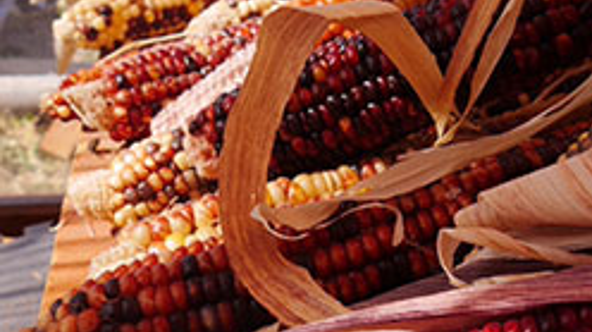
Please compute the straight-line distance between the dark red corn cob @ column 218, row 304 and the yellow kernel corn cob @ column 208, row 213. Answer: 4.0 cm.
